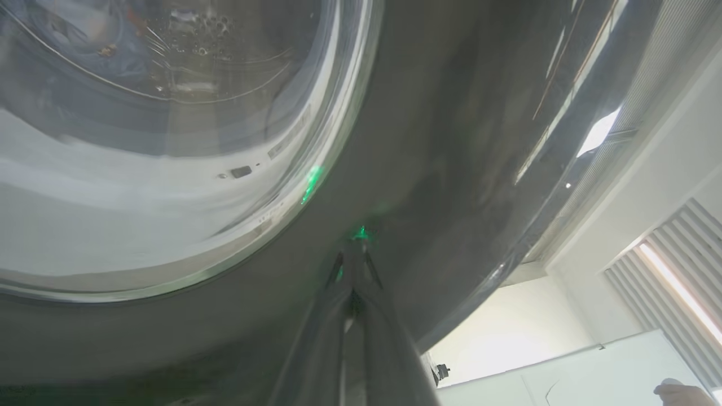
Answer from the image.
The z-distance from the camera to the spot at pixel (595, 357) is 1.26 metres.
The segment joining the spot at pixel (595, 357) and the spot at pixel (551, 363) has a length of 0.22 metres.
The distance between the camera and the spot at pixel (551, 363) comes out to 1.26 metres.
